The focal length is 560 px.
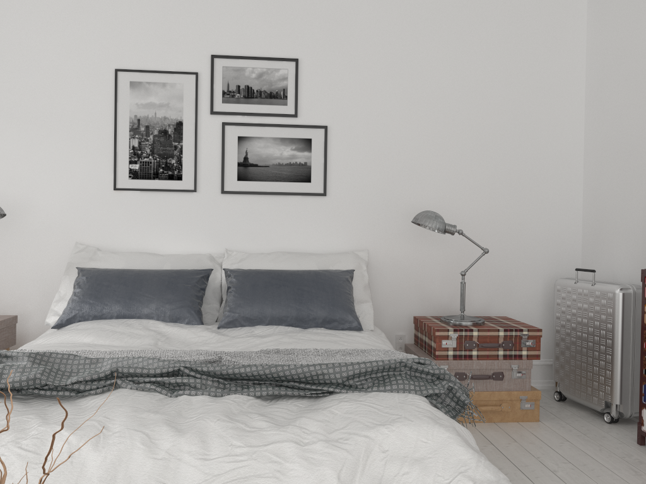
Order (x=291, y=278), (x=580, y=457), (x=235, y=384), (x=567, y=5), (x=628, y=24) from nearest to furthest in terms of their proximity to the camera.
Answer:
(x=235, y=384) → (x=580, y=457) → (x=291, y=278) → (x=628, y=24) → (x=567, y=5)

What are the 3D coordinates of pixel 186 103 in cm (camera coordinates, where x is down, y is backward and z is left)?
(-94, -379, 92)

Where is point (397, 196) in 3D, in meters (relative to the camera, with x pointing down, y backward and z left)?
(-0.32, -3.94, -0.53)

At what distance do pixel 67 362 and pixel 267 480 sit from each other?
1051 mm

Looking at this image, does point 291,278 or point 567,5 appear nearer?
point 291,278

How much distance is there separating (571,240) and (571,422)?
1.35m

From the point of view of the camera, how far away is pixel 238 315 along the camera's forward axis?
315 centimetres

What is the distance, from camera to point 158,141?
3.77 m

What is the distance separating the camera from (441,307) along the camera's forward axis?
13.1 ft

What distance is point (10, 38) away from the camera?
3.68 m

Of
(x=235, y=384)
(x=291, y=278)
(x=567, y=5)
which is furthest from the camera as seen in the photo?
(x=567, y=5)

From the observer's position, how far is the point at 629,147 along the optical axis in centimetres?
354

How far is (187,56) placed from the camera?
379 cm

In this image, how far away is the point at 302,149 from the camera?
3863mm

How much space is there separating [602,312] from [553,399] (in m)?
0.79

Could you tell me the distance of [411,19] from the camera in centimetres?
393

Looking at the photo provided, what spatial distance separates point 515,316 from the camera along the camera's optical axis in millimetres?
4032

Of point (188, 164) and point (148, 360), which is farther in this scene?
point (188, 164)

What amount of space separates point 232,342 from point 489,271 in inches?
80.9

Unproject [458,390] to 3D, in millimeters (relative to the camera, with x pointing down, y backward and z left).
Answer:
(524, -1972, -479)

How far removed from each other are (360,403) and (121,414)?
29.6 inches

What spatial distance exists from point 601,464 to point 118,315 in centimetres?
260

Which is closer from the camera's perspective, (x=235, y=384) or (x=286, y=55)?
(x=235, y=384)
